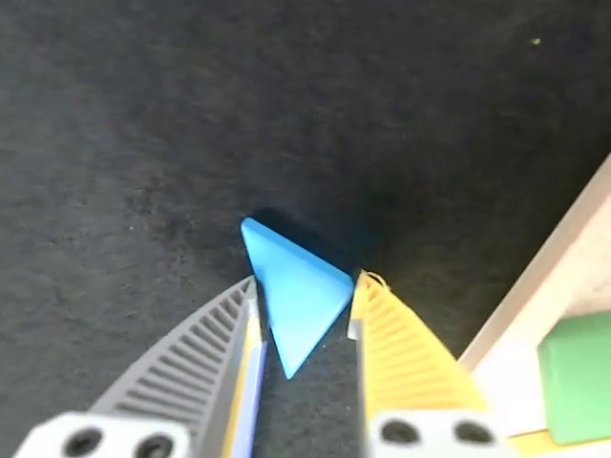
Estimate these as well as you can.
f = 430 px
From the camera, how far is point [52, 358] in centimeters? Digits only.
12.7
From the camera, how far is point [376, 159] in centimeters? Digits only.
9.8
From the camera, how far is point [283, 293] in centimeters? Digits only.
10.9
